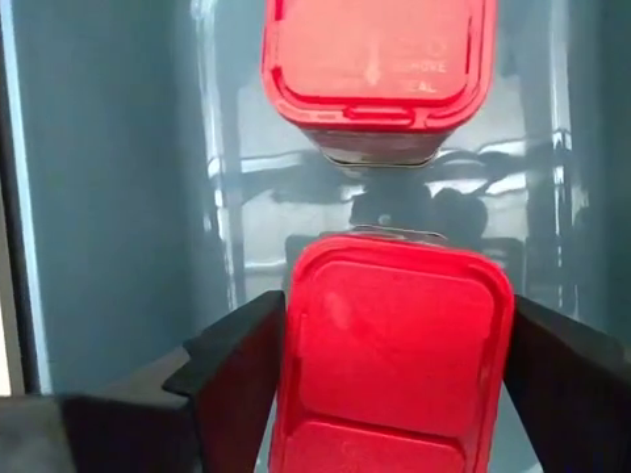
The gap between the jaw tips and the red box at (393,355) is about 2.0 cm.
